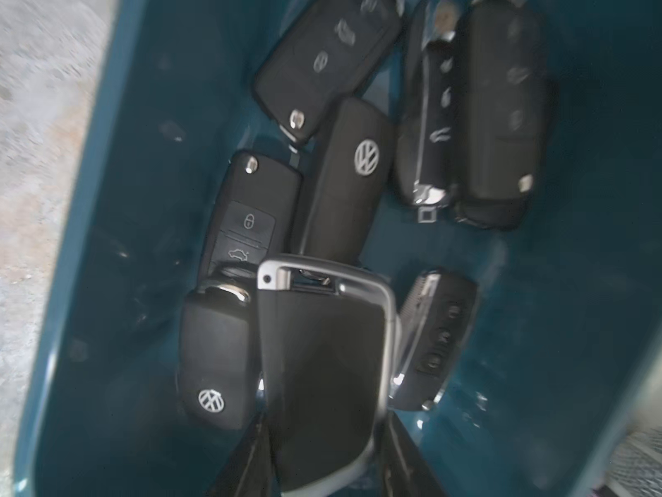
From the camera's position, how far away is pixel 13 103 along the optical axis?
0.409 ft

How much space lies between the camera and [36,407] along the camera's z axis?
0.232 feet

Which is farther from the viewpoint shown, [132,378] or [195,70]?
[132,378]

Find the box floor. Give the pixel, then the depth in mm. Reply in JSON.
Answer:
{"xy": [143, 214], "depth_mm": 85}

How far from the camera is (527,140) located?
4.21 inches

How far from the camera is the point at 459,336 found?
5.09 inches

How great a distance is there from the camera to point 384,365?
94 millimetres

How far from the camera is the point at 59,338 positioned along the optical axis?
0.07 meters

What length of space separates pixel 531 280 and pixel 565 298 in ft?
0.06

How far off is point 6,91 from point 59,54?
2.9 centimetres

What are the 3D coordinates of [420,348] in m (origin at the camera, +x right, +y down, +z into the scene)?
(0.040, 0.043, 0.126)

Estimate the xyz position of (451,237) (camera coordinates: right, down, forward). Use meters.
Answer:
(0.061, -0.005, 0.144)

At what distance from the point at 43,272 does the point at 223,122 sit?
11.5 cm

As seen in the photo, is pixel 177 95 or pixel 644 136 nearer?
pixel 177 95

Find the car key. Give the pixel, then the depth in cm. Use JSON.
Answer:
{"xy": [325, 366], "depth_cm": 9.0}

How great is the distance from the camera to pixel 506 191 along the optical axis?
10.8cm

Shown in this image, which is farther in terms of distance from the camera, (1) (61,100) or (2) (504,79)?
(1) (61,100)

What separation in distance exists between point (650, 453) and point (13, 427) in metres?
0.34

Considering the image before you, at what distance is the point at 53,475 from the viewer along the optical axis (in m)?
0.08
